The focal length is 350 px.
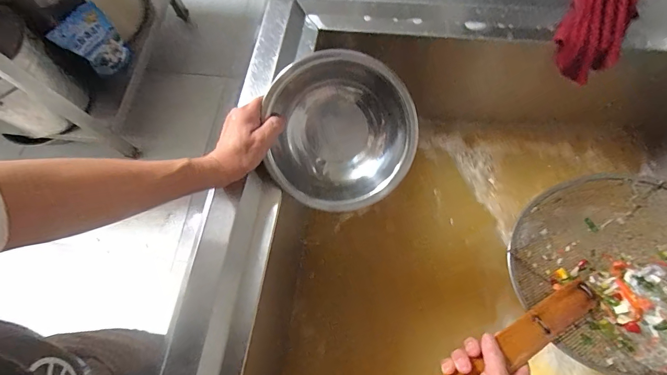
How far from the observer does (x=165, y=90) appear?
4.710 feet

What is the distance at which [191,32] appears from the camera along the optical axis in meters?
1.677

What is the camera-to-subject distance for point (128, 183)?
13.81 inches

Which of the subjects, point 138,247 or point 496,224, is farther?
point 138,247

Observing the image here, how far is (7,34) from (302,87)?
48.68 inches

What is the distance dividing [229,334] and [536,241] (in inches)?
16.72

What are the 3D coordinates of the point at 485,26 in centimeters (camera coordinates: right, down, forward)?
(22.8, -24.1, 52.8)

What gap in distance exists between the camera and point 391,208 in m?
0.664

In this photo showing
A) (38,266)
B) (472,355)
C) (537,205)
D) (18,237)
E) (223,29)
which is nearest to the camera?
(18,237)

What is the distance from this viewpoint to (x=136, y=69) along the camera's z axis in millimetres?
1370

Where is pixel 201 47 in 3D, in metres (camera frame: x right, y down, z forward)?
(-0.646, -0.685, 1.726)

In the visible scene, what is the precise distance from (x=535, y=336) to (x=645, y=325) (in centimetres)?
14.7

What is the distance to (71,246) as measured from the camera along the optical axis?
50.61 inches

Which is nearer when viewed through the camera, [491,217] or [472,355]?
[472,355]

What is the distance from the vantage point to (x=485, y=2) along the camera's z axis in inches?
20.59

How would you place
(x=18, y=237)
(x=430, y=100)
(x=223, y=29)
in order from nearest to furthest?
(x=18, y=237)
(x=430, y=100)
(x=223, y=29)

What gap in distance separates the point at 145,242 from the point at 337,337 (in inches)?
39.53

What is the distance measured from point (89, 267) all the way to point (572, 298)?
1467mm

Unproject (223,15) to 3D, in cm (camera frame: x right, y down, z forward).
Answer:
(-52.9, -82.9, 170.3)

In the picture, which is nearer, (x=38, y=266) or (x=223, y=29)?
(x=38, y=266)

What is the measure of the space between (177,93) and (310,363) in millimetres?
1254

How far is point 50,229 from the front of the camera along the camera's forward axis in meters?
0.323

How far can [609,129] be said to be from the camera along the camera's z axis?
25.32 inches
